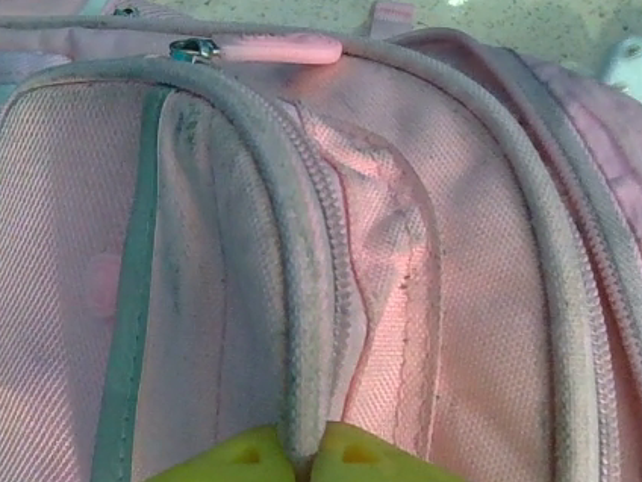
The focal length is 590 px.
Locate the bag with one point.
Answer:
(417,261)

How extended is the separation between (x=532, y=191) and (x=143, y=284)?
0.07m

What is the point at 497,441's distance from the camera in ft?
0.33

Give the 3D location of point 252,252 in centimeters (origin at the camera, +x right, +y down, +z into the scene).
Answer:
(-1.1, 0.2, 9.0)

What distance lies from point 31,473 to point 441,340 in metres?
0.09

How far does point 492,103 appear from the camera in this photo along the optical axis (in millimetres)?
115

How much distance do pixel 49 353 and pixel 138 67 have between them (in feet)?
0.20

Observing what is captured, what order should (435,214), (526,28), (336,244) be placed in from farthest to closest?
(526,28) → (435,214) → (336,244)

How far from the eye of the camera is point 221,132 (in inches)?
3.88

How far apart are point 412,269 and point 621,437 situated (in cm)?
4.5

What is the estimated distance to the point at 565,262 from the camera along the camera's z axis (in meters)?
0.10

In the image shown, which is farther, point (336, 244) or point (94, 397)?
point (94, 397)

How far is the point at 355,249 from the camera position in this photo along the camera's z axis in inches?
3.90

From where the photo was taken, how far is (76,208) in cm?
12.1

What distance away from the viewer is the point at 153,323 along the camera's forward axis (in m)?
0.11

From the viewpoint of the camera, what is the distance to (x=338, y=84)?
127 millimetres

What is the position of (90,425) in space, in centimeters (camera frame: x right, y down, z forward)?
(-4.6, 3.7, 11.5)

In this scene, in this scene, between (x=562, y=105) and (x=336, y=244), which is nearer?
(x=336, y=244)
